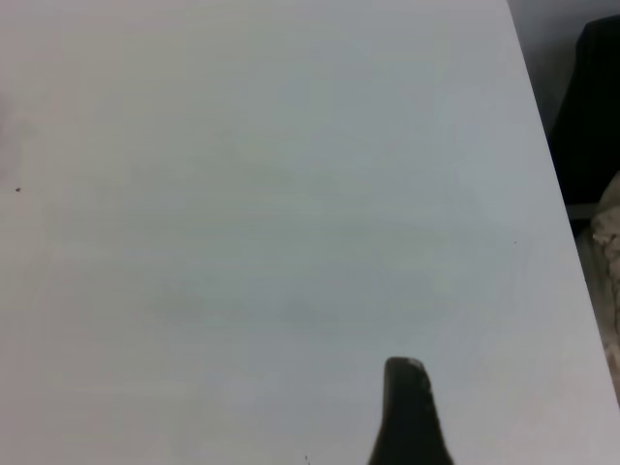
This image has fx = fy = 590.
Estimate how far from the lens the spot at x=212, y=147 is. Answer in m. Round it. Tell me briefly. Measured from the camera, the spot at x=212, y=147 is 0.58 m away.
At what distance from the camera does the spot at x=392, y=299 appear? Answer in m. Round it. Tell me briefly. The spot at x=392, y=299 sits 0.51 m from the camera.
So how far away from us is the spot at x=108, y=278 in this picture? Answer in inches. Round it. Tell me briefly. The camera sees the spot at x=108, y=278 at a depth of 20 in.
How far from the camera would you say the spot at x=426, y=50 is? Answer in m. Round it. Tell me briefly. The distance from the camera to the spot at x=426, y=50 is 0.66 m.
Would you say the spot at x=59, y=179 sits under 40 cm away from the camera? No
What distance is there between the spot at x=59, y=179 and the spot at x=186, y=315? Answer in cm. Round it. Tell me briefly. The spot at x=59, y=179 and the spot at x=186, y=315 sit about 18 cm from each other.
